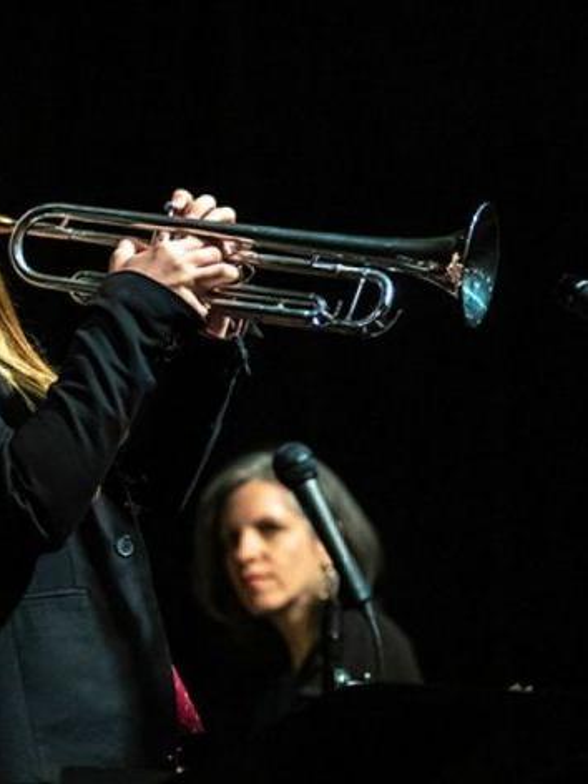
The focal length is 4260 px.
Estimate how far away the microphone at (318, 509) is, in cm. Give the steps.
Opposite edges: (284, 444), (365, 604)
True span across the line of sight ~ 32.0 cm
Apparent span = sqrt((365 - 284)**2 + (604 - 444)**2) = 179 px
Distance from the camera = focal length * true span / apparent span = 4260 * 32.0 / 179 = 761.6 cm
